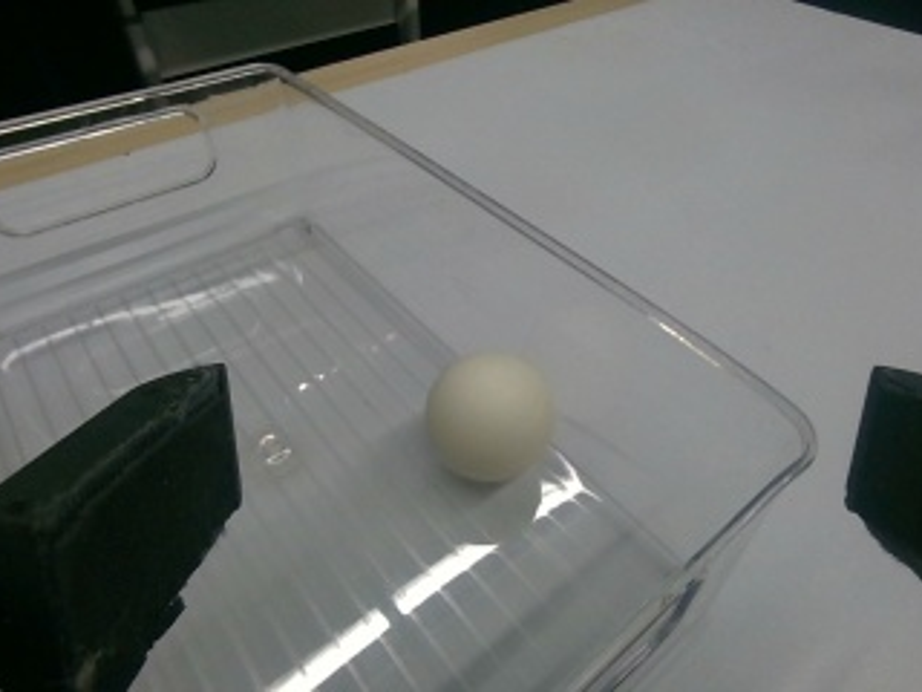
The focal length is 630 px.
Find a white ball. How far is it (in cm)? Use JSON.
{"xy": [491, 419], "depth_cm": 19.2}
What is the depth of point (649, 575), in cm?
19.5
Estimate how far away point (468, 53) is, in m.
0.539
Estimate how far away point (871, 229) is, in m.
0.337
